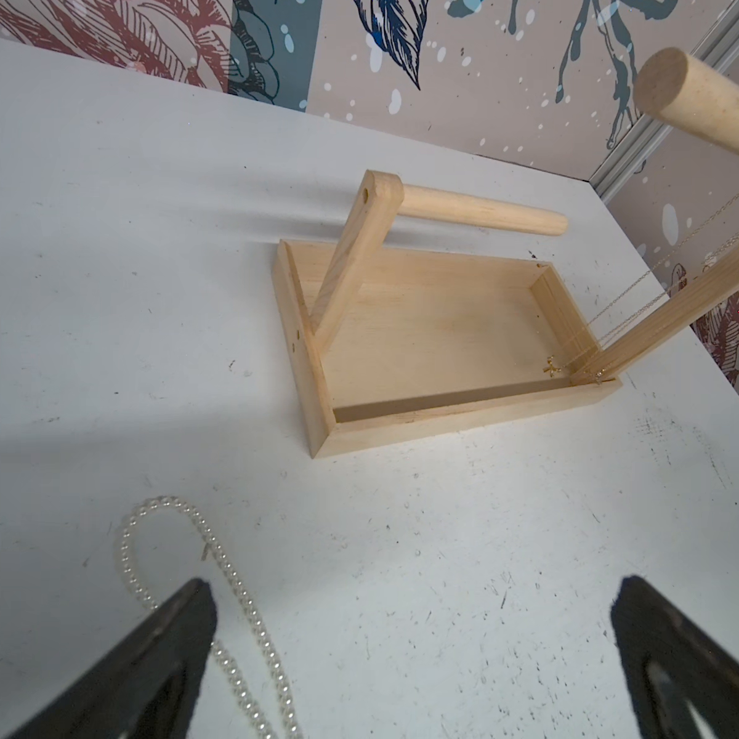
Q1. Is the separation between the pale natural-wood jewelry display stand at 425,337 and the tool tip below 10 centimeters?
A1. no

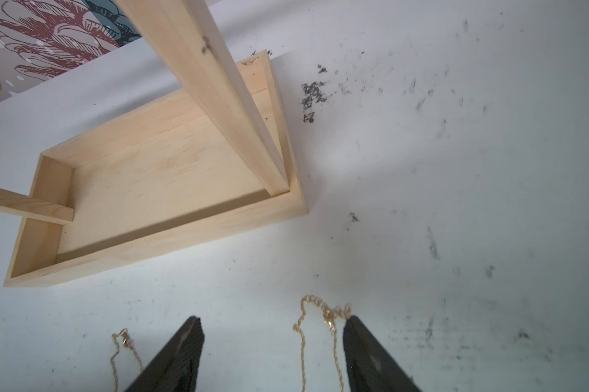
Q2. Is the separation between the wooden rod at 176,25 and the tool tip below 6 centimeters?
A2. no

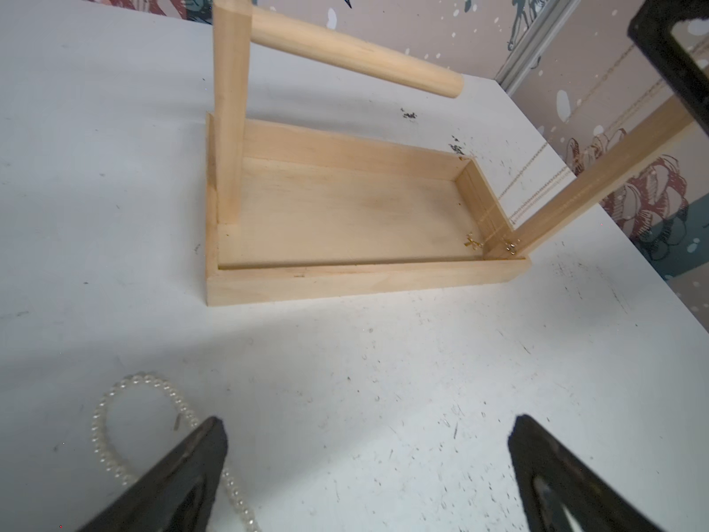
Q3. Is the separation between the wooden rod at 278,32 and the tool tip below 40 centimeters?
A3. yes

